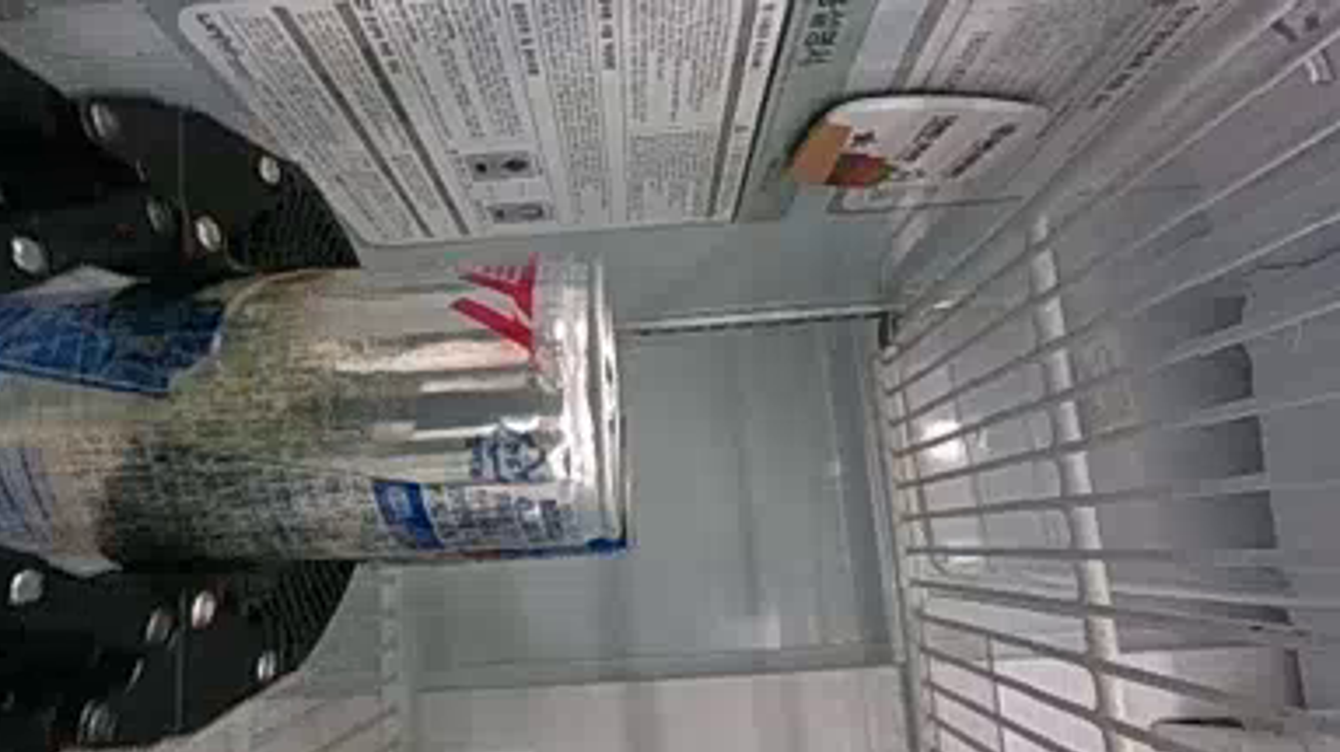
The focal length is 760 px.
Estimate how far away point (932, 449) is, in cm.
37.4
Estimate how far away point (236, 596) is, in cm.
13.3
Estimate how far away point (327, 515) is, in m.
0.13
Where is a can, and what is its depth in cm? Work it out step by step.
Pixel: (313, 414)
Opposite edges: (290, 279), (304, 559)
Size in the image = sqrt((304 - 290)^2 + (559 - 279)^2) = 280 px
True size ≈ 5.1 cm
Depth = focal length * true size / size in the image = 760 * 5.1 / 280 = 13.8 cm
